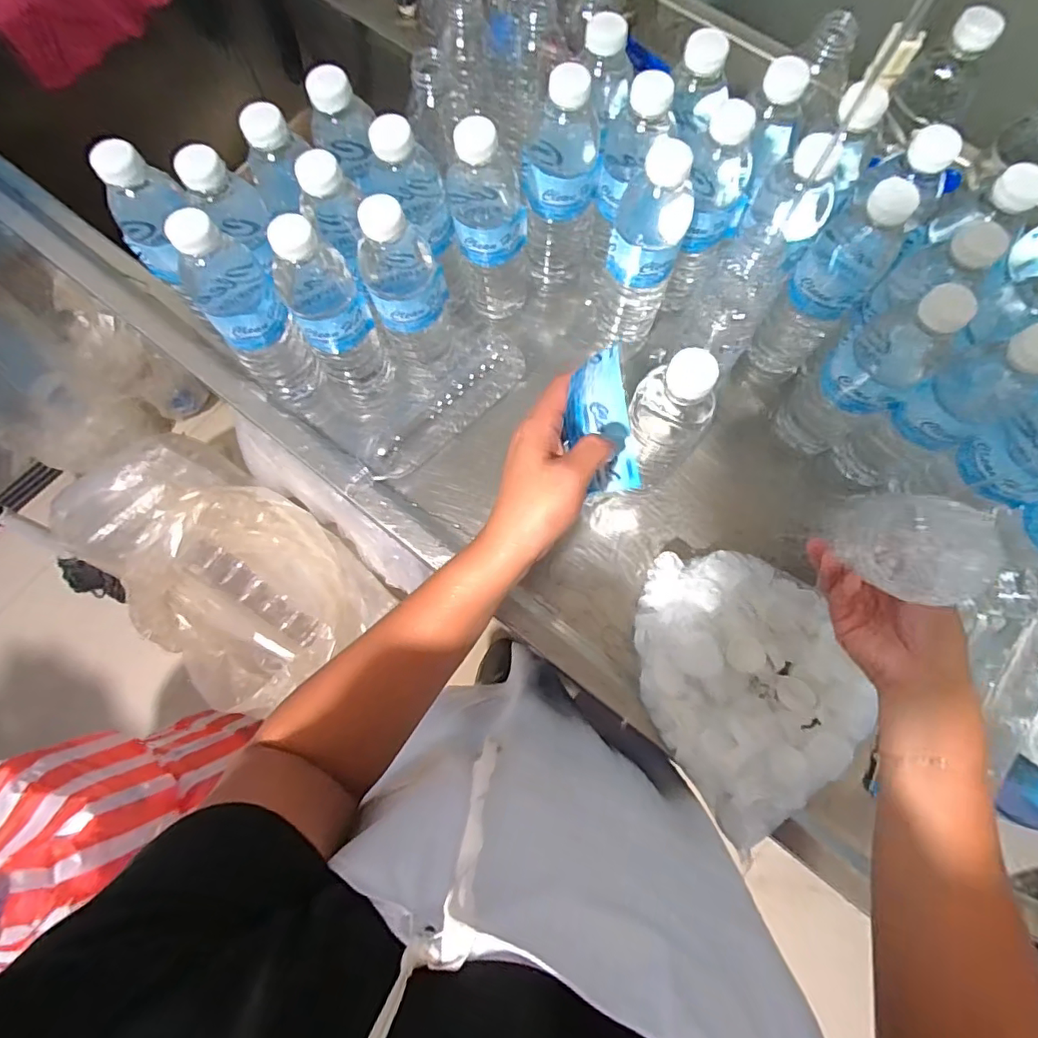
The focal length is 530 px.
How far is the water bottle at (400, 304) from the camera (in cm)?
47.0
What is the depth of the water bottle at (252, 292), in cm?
46.2
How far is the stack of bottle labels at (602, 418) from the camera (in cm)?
35.9
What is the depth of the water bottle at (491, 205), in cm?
48.5
